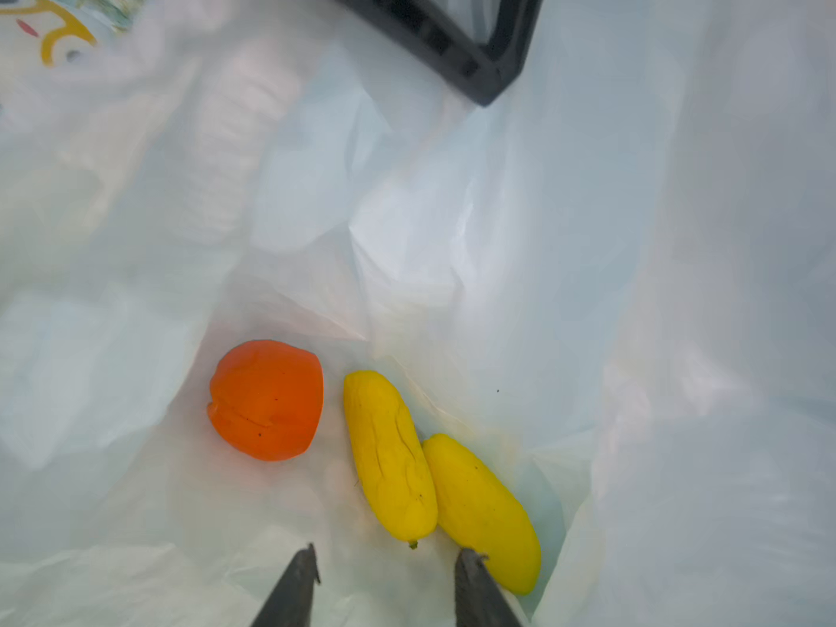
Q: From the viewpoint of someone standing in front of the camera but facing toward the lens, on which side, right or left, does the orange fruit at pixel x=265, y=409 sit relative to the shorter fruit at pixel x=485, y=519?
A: right
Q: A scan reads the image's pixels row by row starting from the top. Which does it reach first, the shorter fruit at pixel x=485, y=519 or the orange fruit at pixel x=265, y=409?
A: the orange fruit
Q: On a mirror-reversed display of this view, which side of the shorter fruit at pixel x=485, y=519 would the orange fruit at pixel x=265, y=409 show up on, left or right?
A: right
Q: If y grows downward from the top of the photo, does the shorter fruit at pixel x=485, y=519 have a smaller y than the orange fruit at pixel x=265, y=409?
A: no
